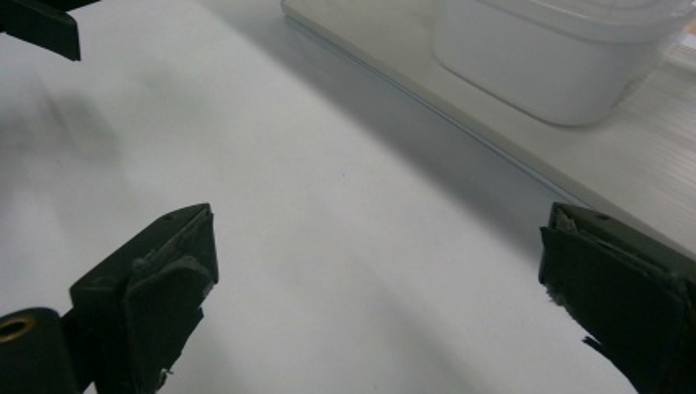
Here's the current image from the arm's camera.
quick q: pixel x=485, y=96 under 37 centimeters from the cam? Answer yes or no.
yes
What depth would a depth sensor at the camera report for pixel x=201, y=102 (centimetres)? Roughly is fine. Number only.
26
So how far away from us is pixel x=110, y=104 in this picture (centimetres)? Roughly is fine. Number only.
27
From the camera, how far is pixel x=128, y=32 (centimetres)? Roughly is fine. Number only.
33
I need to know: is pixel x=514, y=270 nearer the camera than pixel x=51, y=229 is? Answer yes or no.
yes
